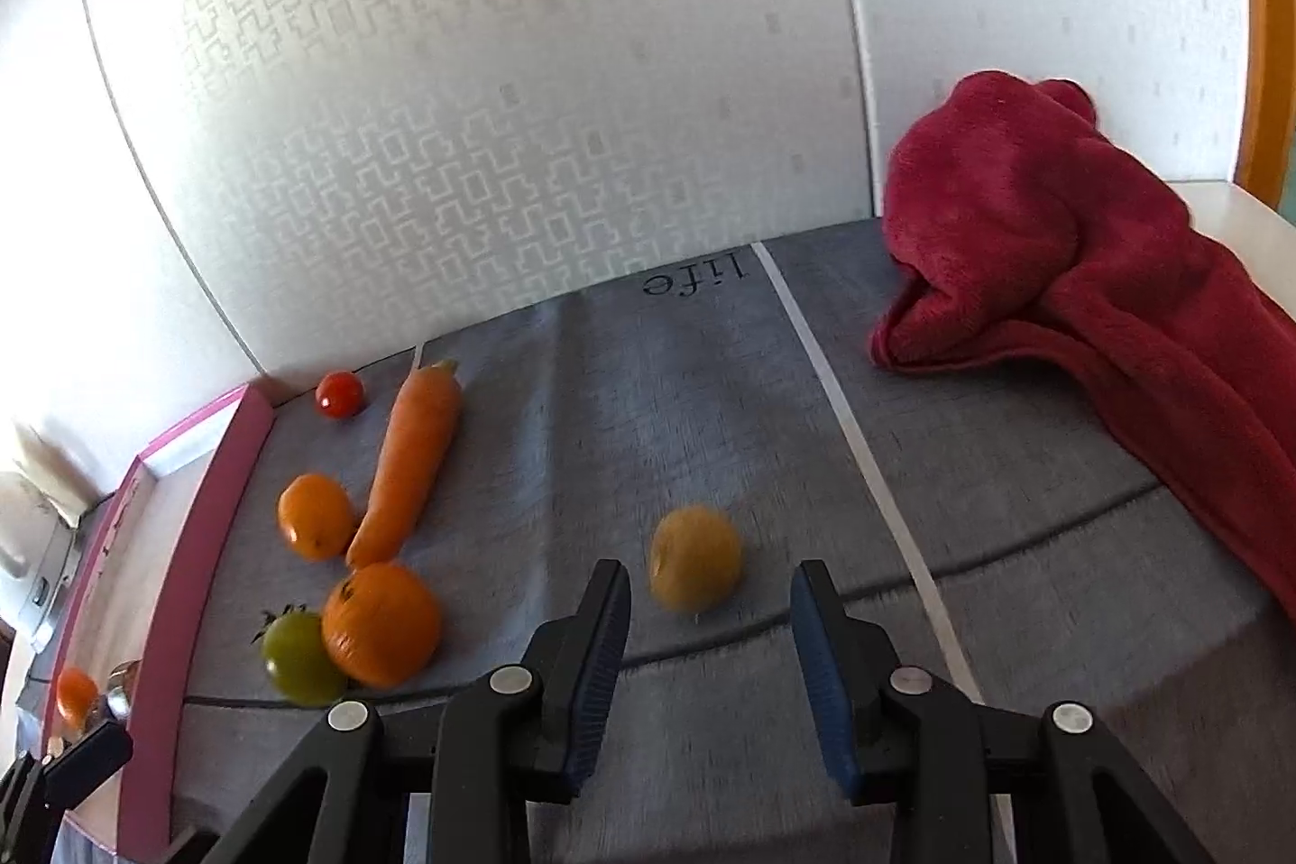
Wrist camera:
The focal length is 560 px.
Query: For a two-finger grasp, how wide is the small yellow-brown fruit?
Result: 1.0 inches
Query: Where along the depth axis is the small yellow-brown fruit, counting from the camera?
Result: 5.4 inches
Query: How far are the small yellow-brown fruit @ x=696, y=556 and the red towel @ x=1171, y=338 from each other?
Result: 7.0 inches
